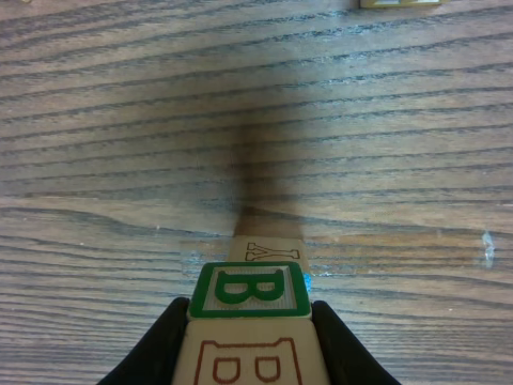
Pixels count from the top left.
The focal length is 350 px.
The distance from the camera to the green-marked cube is 9 centimetres.
To face the green-marked cube head-on, the hand should translate 0 centimetres to the left and 1 centimetre up.
